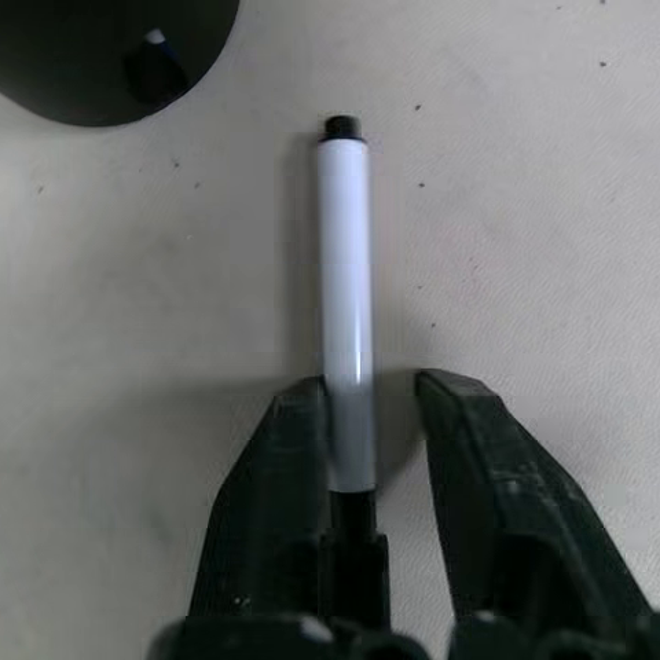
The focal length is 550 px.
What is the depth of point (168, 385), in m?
0.110
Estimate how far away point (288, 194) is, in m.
0.111
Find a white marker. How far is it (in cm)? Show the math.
Location: (343, 157)
Endpoints: (341, 117), (351, 492)
Size in pixels = √((351 − 341)² + (492 − 117)²) = 375 px
Physical size ≈ 7.3 cm
Distance = focal length × physical size / size in pixels = 550 × 7.3 / 375 = 10.7 cm
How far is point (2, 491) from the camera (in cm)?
11.2
